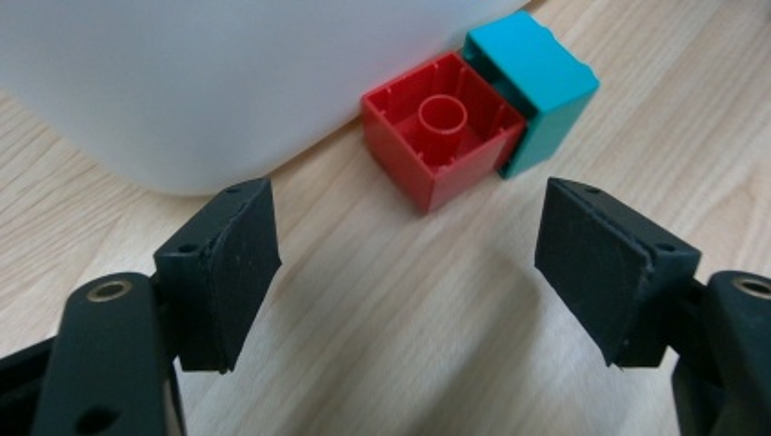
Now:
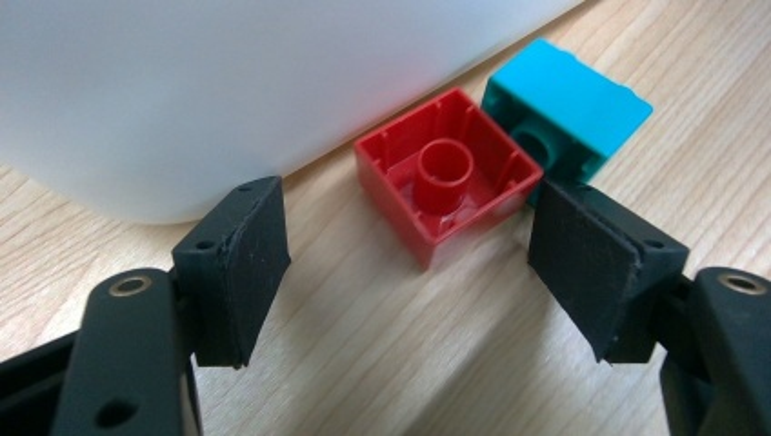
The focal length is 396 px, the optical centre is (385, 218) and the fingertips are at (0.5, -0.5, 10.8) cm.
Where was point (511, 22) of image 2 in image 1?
out of view
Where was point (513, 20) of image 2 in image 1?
out of view
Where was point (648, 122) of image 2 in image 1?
[610, 84]
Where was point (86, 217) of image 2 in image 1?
[107, 182]
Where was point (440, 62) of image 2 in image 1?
[437, 33]
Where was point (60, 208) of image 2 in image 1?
[82, 175]
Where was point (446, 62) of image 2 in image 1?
[443, 33]
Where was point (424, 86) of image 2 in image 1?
[426, 57]
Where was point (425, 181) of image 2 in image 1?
[425, 129]
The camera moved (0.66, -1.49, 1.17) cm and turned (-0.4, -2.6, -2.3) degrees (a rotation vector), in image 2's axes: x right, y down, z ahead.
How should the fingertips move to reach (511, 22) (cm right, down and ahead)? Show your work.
Match in image 1: out of view, so can't triangulate
Depth ≈ 12.1 cm
Right of the camera = (x - centre x) * depth / focal length = (511 - 385) * 12.1 / 396 = 3.8 cm
Down from the camera = (y - centre y) * depth / focal length = (22 - 218) * 12.1 / 396 = -6.0 cm
Offset = (right, down, depth) - fingertips = (3.8, -6.0, 12.1) - (0.5, -0.5, 10.8) = (3.3, -5.5, 1.3) cm
Would closing now pinch that exact spot? no
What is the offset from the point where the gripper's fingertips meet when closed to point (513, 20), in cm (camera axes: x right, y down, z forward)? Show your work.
Match in image 1: out of view, so can't triangulate
Depth ≈ 12.2 cm
Right of the camera = (x - centre x) * depth / focal length = (513 - 385) * 12.2 / 396 = 3.9 cm
Down from the camera = (y - centre y) * depth / focal length = (20 - 218) * 12.2 / 396 = -6.1 cm
Offset = (right, down, depth) - fingertips = (3.9, -6.1, 12.2) - (0.5, -0.5, 10.8) = (3.4, -5.6, 1.4) cm
Would closing now pinch that exact spot? no
